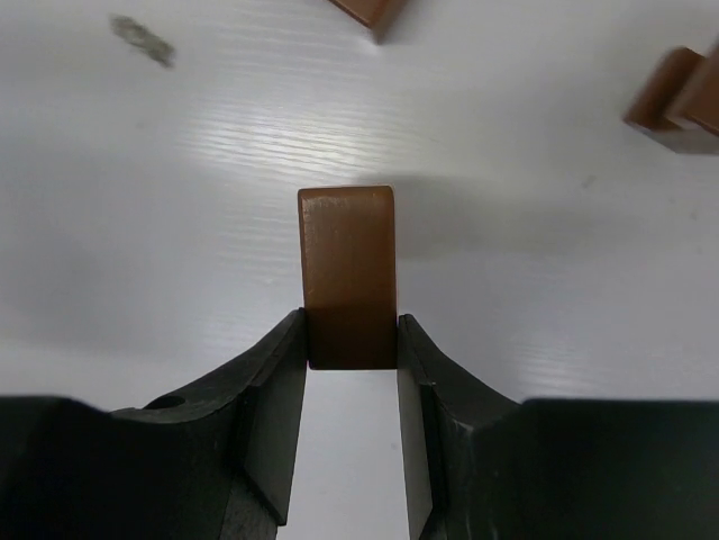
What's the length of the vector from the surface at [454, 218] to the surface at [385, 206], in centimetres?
They're about 7.5 centimetres apart.

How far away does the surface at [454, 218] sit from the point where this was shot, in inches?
Somewhere near 7.8 inches.

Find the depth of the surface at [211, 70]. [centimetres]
The depth is 19.5 centimetres.

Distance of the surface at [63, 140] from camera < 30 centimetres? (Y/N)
Y

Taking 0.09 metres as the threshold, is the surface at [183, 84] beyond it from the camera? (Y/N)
Y

